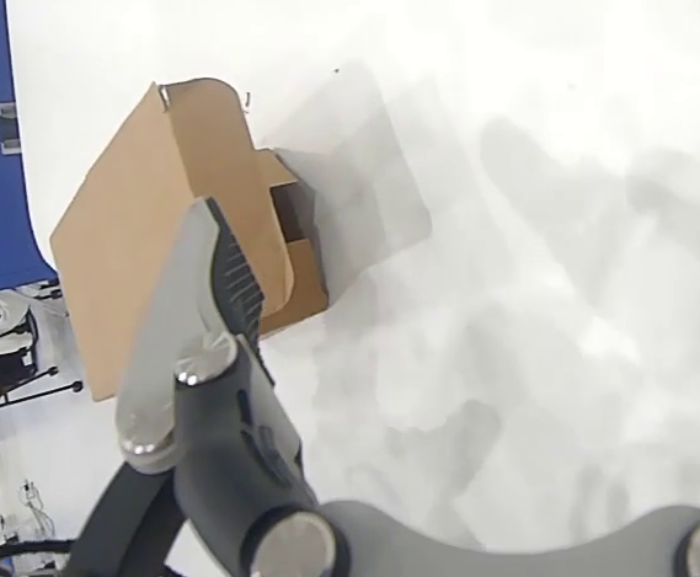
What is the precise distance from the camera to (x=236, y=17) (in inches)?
11.73

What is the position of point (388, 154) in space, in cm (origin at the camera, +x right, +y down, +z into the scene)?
(1.6, -5.2, 23.1)

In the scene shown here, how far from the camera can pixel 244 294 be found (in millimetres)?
117

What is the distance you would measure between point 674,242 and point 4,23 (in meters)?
1.340

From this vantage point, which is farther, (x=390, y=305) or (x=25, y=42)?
(x=25, y=42)

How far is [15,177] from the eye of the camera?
125.8 centimetres

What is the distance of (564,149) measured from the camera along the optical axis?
0.546ft

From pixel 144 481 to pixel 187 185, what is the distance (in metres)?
0.110

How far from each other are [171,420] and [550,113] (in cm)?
13.2

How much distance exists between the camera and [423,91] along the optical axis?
207 mm

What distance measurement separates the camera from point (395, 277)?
9.69 inches

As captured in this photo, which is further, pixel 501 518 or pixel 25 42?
pixel 25 42

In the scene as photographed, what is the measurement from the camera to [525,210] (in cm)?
18.5

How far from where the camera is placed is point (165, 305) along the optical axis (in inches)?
4.09

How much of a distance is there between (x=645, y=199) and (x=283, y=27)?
0.188 metres

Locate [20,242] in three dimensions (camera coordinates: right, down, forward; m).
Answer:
(-0.621, -0.093, 1.299)

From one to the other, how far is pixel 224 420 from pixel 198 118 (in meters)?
0.128

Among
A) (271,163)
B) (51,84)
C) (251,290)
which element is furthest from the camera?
(51,84)

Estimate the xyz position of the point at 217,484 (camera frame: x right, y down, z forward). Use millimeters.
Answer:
(-14, 22, 78)

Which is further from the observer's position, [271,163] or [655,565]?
[271,163]

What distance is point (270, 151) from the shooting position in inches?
11.70

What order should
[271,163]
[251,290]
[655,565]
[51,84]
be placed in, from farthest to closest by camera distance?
[51,84]
[271,163]
[251,290]
[655,565]

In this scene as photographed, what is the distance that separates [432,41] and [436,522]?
0.644 ft
